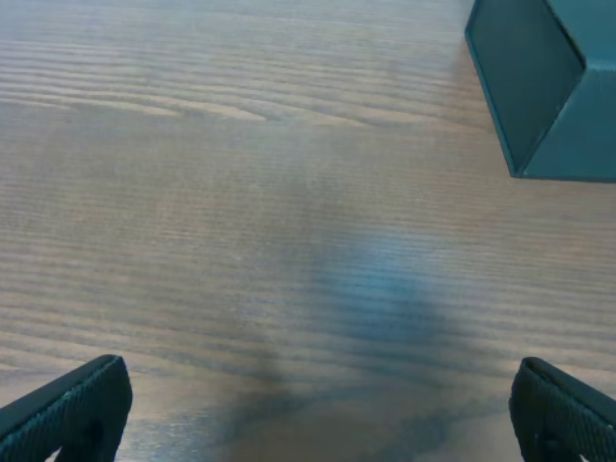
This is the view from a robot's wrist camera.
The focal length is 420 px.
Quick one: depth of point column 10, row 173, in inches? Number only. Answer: 10.3
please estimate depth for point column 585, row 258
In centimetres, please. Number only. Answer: 23.8
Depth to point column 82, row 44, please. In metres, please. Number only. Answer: 0.342
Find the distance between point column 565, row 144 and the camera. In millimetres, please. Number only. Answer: 243
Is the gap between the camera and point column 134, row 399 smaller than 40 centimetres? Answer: Yes
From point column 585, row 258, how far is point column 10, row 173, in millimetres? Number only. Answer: 351
